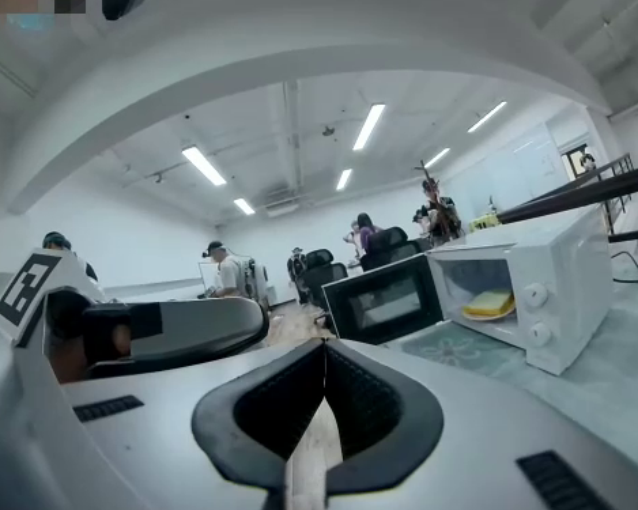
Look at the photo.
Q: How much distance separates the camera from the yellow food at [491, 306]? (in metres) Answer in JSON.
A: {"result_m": 0.42}
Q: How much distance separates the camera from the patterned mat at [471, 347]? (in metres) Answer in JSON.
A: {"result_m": 0.44}
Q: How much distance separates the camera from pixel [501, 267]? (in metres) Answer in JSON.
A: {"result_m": 0.59}
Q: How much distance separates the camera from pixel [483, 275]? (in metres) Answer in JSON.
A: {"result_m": 0.63}
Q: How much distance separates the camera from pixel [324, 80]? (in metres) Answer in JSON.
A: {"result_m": 2.34}
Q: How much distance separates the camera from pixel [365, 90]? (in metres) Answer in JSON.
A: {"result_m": 2.64}
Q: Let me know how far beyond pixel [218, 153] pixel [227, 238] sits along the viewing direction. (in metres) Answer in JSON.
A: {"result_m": 2.28}
